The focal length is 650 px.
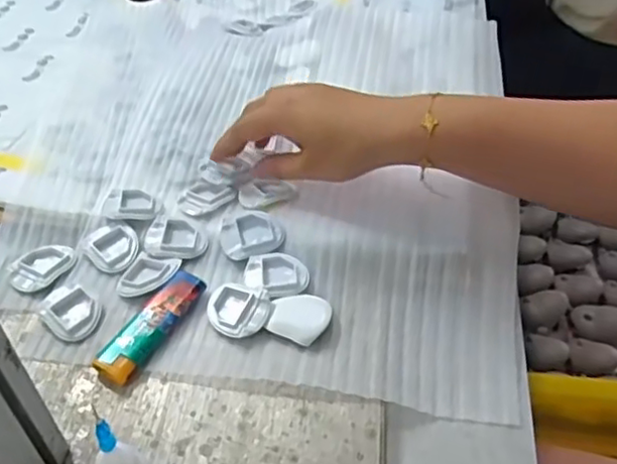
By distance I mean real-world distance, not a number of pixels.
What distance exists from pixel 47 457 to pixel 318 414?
13.5cm

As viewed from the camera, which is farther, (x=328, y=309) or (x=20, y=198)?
(x=20, y=198)

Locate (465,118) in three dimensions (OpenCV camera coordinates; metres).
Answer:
(0.093, -0.067, 0.387)

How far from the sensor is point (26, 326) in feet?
1.281

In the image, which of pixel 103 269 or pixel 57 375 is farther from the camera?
pixel 103 269

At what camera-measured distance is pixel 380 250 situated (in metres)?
0.411

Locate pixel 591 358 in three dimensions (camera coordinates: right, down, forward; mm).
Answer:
(266, 119, 614)

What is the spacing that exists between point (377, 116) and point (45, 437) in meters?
0.256

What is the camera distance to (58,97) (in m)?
0.555

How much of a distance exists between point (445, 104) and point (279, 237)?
0.132 metres

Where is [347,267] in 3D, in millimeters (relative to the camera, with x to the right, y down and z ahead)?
(24, 22, 407)

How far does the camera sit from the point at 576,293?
685mm

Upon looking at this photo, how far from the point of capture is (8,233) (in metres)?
0.450

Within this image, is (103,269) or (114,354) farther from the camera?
(103,269)

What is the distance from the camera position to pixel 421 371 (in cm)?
37.3

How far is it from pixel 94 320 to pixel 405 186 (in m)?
0.216

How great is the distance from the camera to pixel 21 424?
0.931 feet

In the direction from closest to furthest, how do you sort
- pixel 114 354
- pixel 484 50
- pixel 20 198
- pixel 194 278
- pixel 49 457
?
pixel 49 457 < pixel 114 354 < pixel 194 278 < pixel 20 198 < pixel 484 50

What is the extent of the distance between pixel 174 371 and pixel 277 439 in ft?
0.232

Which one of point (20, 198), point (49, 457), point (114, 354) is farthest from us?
point (20, 198)

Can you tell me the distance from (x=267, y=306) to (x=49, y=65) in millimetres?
361

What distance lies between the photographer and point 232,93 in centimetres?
53.4

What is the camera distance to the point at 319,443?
1.101ft
